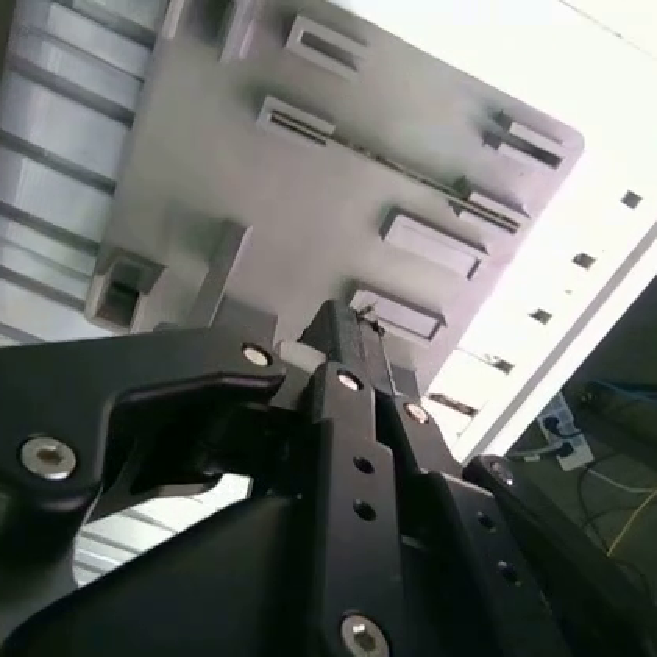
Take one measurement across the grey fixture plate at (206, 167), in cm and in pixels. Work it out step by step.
True size ≈ 21.3 cm
Edges: (132, 138), (518, 243)
Size in pixels = √((518 − 132)² + (243 − 138)²) = 400 px
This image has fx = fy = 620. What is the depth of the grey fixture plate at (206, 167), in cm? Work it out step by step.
Distance = focal length × true size ÷ size in pixels = 620 × 21.3 ÷ 400 = 33.0 cm
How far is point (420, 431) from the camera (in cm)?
12.0
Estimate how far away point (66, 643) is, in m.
0.057
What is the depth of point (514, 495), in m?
0.112
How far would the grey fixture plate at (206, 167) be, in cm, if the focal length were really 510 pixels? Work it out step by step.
Distance = focal length × true size ÷ size in pixels = 510 × 21.3 ÷ 400 = 27.2 cm
